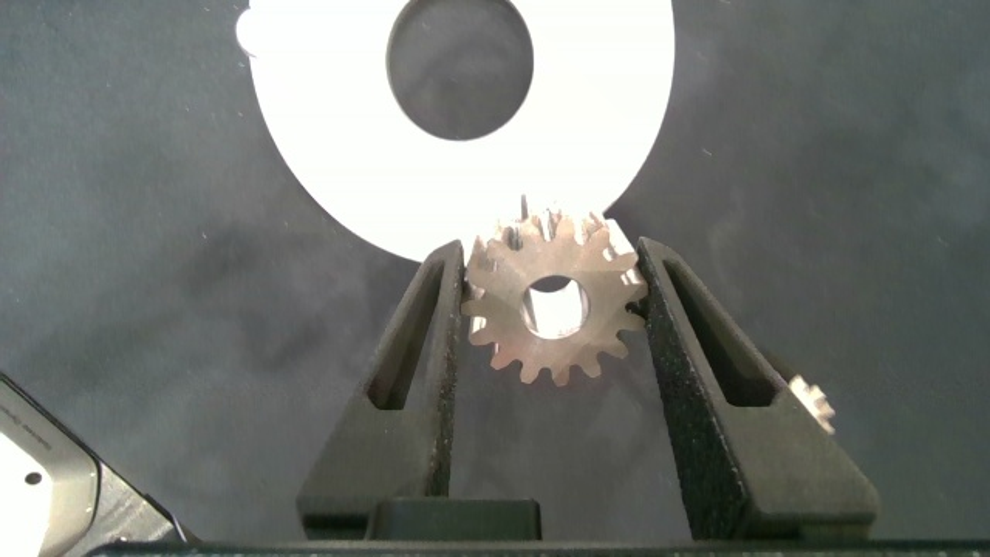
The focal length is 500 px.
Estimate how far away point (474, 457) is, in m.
0.22
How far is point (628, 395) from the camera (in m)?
0.21
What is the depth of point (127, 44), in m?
0.17
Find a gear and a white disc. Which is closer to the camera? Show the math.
Gear: at (551, 330), depth ≈ 11.5 cm
White disc: at (421, 191), depth ≈ 18.0 cm
Depths: 11.5 < 18.0
Closer: gear
